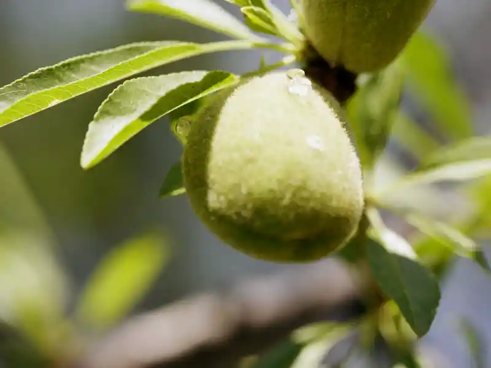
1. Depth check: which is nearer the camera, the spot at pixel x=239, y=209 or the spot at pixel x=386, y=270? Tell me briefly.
The spot at pixel x=239, y=209, I think.
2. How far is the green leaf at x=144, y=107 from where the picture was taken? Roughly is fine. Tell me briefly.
Somewhere near 0.16 m.
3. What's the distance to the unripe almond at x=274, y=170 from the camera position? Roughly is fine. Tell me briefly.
Looks like 0.15 m.
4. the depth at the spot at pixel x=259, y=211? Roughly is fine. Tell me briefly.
Around 0.15 m.
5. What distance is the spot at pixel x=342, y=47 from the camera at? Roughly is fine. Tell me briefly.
0.17 m, roughly.
